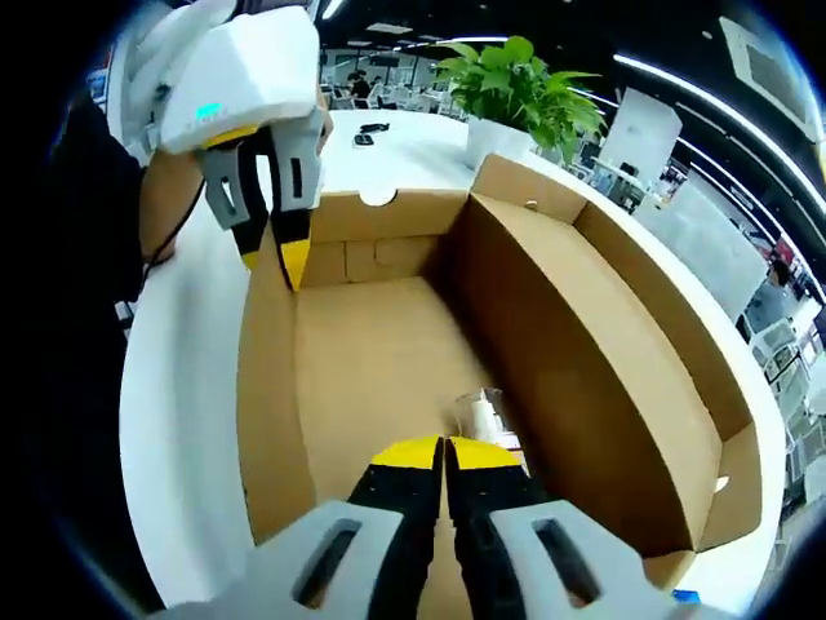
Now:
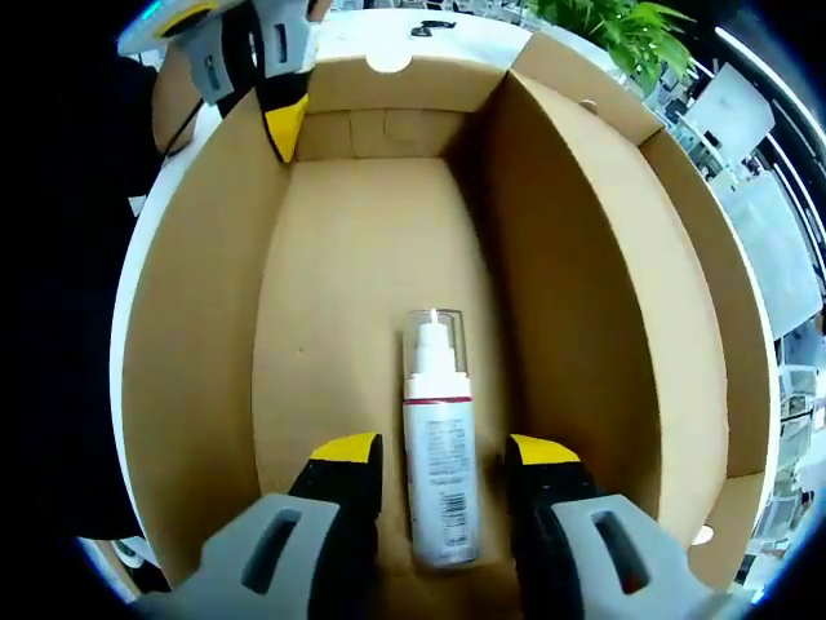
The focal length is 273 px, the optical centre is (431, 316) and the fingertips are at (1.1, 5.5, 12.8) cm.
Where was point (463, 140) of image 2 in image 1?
[438, 258]
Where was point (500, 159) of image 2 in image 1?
[473, 271]
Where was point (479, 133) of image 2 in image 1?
[450, 250]
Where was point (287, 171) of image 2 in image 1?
[294, 298]
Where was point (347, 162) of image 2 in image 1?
[343, 287]
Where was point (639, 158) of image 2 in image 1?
[578, 237]
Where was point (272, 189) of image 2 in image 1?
[290, 316]
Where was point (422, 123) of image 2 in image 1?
[405, 247]
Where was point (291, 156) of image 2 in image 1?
[298, 285]
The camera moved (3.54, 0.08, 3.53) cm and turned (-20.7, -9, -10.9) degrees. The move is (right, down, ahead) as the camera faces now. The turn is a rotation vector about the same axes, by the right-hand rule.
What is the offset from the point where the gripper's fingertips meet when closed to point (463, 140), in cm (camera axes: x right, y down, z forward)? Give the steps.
Same point in image 1: (438, 258)
Lens distortion: too large to triangulate
Depth by eye ~ 17.3 cm
Right of the camera ~ 2.4 cm
Down from the camera ~ -13.2 cm
From the fingertips = (right, down, depth) - fingertips = (2.4, -13.2, 17.3) - (1.1, 5.5, 12.8) = (1.3, -18.7, 4.5) cm
Between the fingers? no
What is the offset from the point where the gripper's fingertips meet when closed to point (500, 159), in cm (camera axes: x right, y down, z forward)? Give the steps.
Same point in image 1: (473, 271)
Lens distortion: too large to triangulate
Depth by eye ~ 15.1 cm
Right of the camera ~ 4.4 cm
Down from the camera ~ -10.1 cm
From the fingertips = (right, down, depth) - fingertips = (4.4, -10.1, 15.1) - (1.1, 5.5, 12.8) = (3.3, -15.6, 2.3) cm
Between the fingers? no
